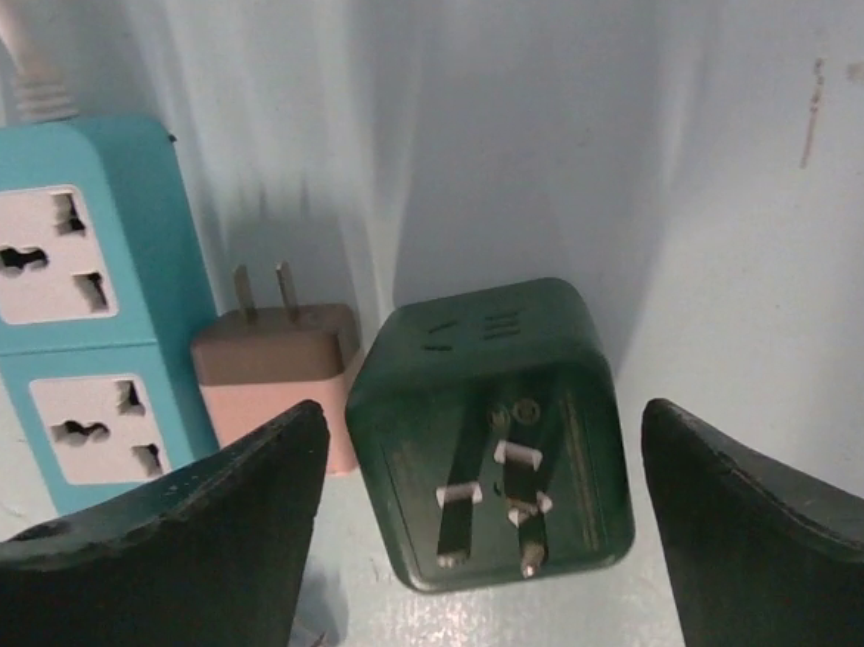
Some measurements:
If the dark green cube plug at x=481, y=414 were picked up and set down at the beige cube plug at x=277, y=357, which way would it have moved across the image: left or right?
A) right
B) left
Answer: B
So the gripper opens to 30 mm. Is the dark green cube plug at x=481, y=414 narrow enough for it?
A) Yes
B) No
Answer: B
